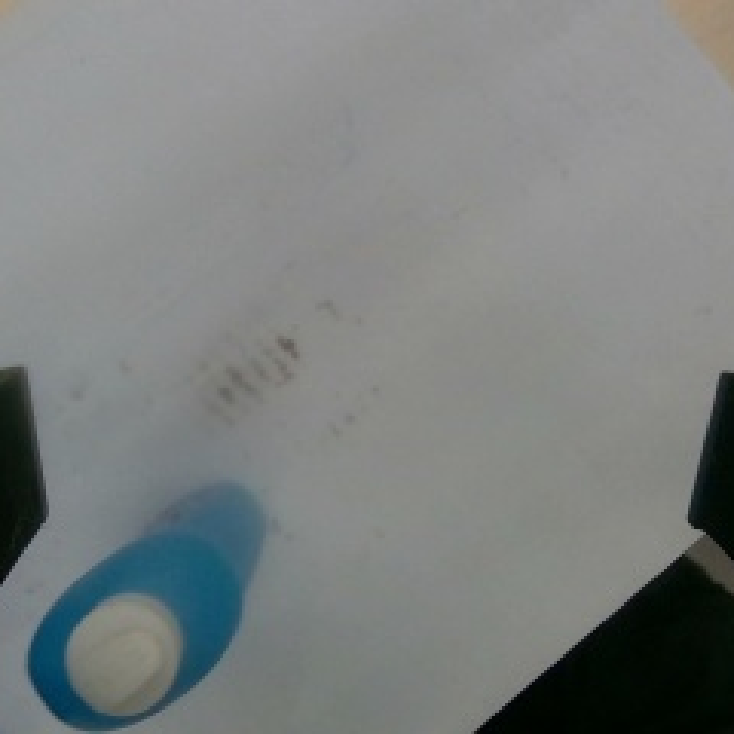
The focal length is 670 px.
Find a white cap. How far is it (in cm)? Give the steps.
Position in the image: (126, 640)
Opposite edges: (68, 654), (181, 654)
Apparent size = 181 − 68 = 113 px
Actual size ≈ 3.2 cm
Depth = focal length × actual size / apparent size = 670 × 3.2 / 113 = 19.0 cm
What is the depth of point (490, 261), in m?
0.39
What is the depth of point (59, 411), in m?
0.38
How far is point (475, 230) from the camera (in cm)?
39.2
